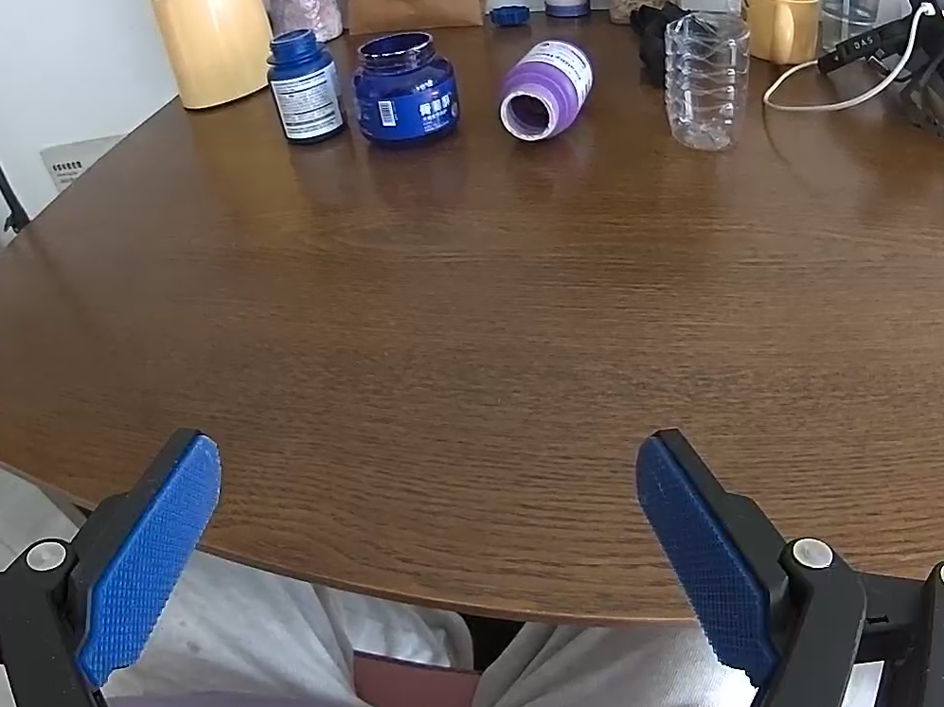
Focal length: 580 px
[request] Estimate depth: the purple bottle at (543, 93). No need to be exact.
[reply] 406 millimeters
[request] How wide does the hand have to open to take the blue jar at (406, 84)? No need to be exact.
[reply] 81 millimeters
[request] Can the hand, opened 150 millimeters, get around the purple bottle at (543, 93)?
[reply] yes
